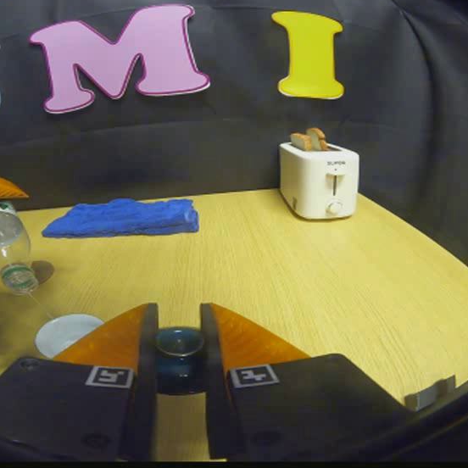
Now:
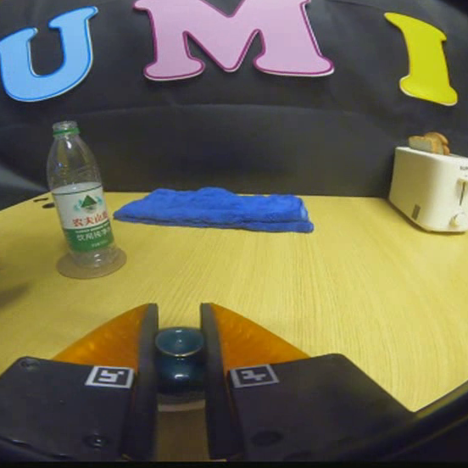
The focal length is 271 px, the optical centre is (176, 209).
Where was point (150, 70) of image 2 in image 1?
[48, 104]
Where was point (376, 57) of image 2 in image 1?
[255, 63]
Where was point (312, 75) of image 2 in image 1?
[189, 91]
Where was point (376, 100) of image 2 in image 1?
[256, 104]
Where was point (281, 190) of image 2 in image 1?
[178, 193]
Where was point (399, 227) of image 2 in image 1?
[282, 218]
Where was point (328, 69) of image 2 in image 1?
[204, 83]
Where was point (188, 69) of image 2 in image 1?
[80, 100]
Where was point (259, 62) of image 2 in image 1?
[140, 86]
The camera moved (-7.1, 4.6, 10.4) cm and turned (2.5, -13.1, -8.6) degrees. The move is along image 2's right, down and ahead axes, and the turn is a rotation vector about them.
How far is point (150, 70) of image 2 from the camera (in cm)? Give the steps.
Same point in image 1: (48, 104)
Lens distortion: too large to triangulate
Depth: about 53.2 cm
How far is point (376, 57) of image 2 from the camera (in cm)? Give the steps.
Same point in image 1: (255, 63)
Lens distortion: too large to triangulate
Depth: about 35.5 cm
